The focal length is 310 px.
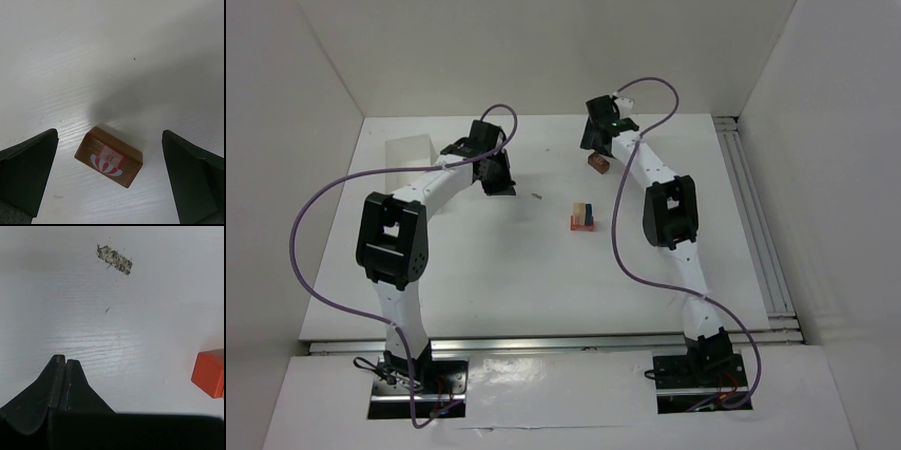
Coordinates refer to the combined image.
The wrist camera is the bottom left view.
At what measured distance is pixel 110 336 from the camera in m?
0.236

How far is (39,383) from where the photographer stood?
0.107 metres

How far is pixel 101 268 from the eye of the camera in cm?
21.1

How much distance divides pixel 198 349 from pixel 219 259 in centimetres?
7.9

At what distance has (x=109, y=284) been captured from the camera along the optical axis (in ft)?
0.718

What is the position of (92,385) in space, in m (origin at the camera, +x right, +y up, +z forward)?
(-0.016, -0.037, 0.248)

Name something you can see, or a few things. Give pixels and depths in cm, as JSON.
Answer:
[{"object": "orange-red block", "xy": [218, 369], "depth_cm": 26.6}, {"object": "small grey scuff", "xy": [115, 259], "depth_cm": 21.3}]

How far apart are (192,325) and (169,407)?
0.081m

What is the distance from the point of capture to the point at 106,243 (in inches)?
8.09

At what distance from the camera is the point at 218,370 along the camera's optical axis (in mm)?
265

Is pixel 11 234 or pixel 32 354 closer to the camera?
pixel 11 234

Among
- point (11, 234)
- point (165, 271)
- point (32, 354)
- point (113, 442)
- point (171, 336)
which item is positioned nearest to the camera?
point (113, 442)

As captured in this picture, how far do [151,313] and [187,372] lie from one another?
0.077 metres

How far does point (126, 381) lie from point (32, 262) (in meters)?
0.127

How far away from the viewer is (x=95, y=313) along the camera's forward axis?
0.224m

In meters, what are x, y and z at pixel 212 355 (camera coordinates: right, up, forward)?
(0.087, -0.015, 0.283)

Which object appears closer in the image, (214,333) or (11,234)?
(11,234)

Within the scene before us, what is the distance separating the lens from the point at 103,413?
3.6cm
